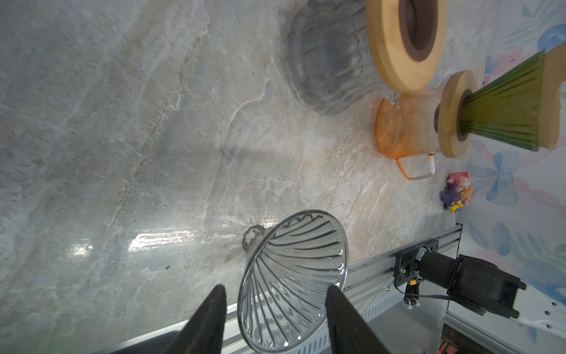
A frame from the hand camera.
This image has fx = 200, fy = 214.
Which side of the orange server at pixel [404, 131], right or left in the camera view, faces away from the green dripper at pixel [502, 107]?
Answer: Left
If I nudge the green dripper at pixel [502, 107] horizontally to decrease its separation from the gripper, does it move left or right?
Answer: Left
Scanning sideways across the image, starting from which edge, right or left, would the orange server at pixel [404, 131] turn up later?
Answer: Left
